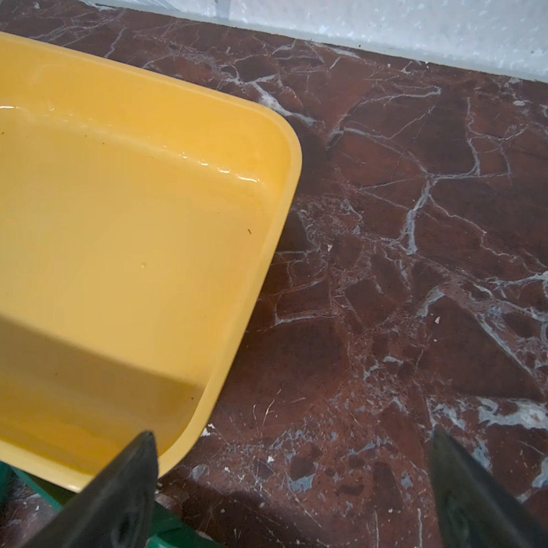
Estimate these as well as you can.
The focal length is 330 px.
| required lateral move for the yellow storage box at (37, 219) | left |
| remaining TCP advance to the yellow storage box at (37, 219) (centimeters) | 21 |
